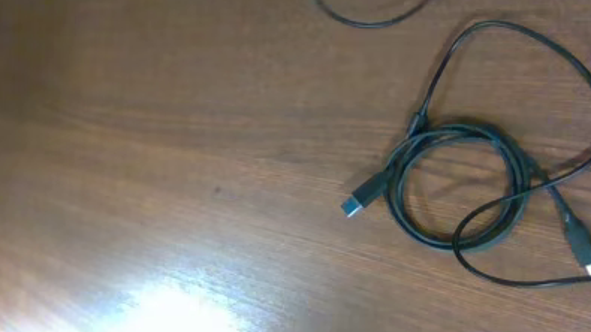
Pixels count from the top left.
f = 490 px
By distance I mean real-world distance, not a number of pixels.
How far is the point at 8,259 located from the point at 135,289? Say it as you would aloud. two hundred seventy-five millimetres
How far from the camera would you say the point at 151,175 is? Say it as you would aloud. five hundred six millimetres
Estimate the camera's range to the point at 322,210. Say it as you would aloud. four hundred four millimetres
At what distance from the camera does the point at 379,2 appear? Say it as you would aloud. three hundred eighty-seven millimetres
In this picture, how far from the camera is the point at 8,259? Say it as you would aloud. six hundred fifty millimetres
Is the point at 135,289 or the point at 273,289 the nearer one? the point at 273,289
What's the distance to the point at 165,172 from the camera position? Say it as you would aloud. four hundred ninety-six millimetres
